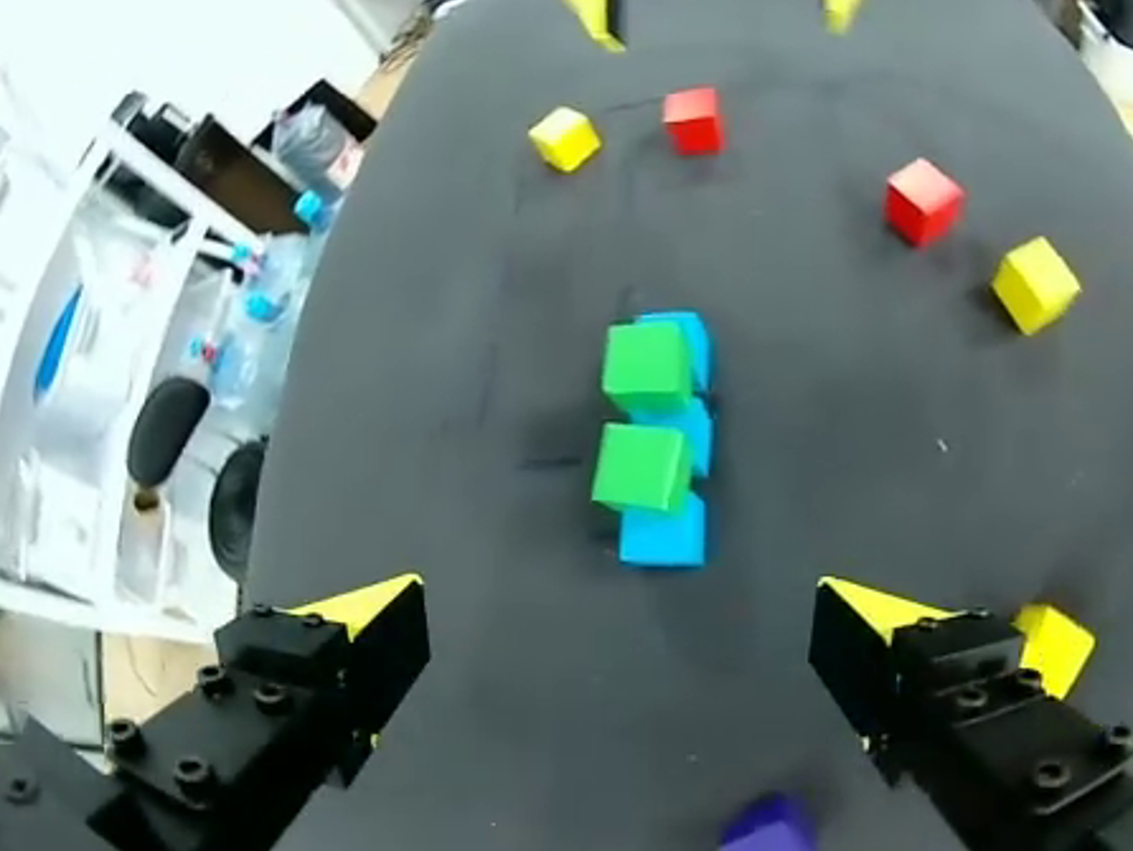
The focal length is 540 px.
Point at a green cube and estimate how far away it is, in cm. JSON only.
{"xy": [646, 466], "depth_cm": 19.7}
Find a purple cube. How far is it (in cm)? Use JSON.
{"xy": [753, 837], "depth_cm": 15.2}
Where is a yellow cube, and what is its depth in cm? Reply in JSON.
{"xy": [1035, 283], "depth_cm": 19.1}
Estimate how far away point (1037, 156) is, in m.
0.240
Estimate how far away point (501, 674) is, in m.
0.243
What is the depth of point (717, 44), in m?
0.363
